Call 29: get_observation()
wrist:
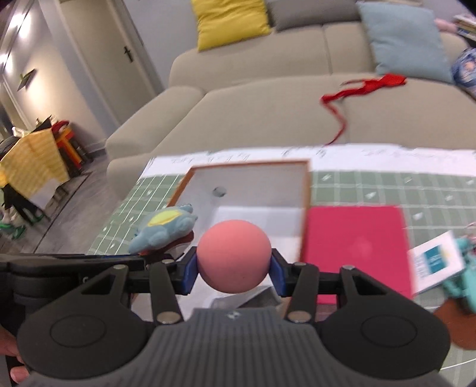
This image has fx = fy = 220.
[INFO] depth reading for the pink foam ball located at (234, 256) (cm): 12.2
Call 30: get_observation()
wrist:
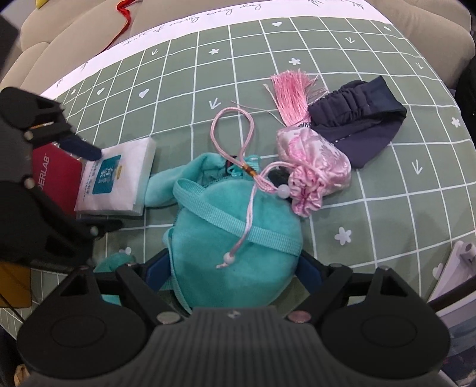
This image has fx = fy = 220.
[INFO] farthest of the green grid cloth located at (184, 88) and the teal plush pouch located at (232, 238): green grid cloth
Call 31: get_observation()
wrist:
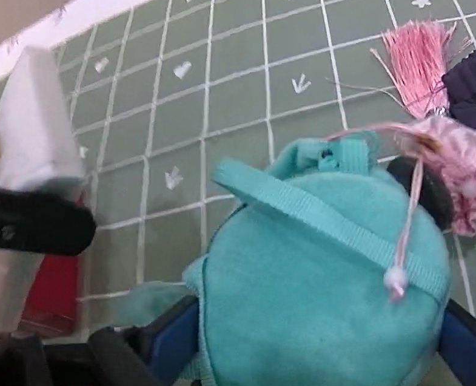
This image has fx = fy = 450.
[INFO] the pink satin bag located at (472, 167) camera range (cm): 18.3
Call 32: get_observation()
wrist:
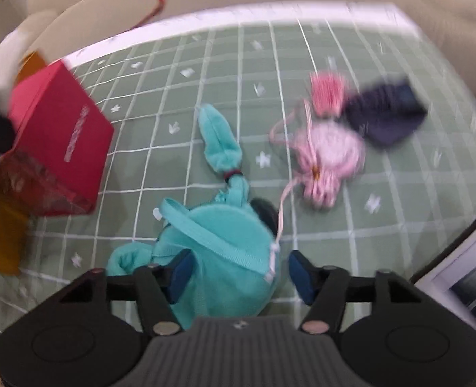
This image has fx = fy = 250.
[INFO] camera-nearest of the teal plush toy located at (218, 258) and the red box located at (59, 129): teal plush toy
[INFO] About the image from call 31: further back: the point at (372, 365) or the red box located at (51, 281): red box located at (51, 281)
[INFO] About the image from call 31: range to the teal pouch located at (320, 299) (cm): 13.2
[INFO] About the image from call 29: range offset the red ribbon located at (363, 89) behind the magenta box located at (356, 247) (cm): 40.4
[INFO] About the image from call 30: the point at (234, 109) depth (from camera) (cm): 20.3
